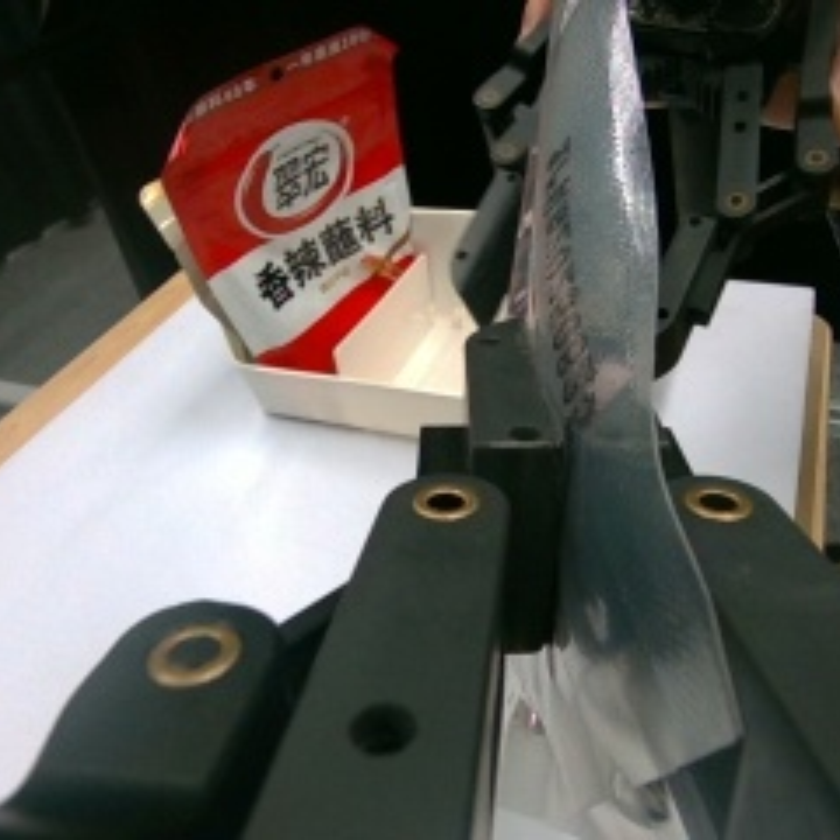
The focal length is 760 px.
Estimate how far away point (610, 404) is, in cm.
7.9
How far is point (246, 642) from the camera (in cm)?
6.1
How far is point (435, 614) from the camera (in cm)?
6.3
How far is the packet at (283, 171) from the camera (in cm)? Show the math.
True size: about 17.9 cm
Edge pixels: (273, 65), (303, 368)
Apparent size = sqrt((303 - 273)^2 + (368 - 65)^2) = 304 px
Depth = focal length * true size / apparent size = 760 * 17.9 / 304 = 44.7 cm
